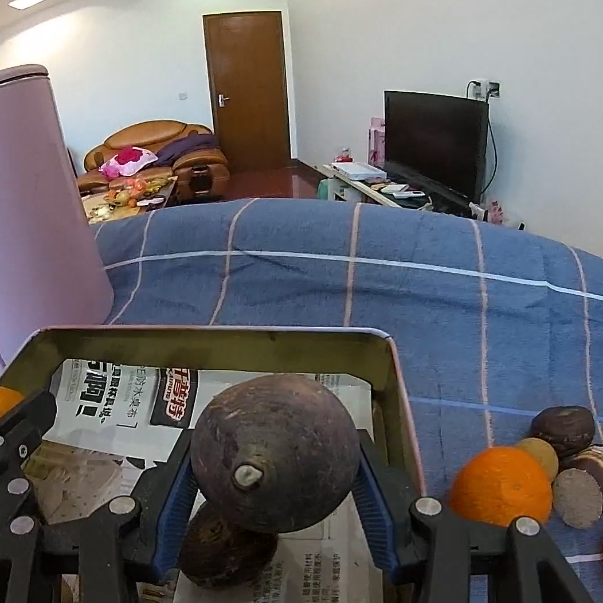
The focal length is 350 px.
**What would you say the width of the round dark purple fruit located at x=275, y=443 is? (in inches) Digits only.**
1.8

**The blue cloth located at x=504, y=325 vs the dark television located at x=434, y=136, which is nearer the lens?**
blue cloth

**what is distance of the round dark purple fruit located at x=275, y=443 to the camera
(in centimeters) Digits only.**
8.2

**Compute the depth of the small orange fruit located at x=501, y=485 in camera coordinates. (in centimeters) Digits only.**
10.4

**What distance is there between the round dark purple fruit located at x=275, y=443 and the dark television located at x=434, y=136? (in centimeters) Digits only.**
170.9

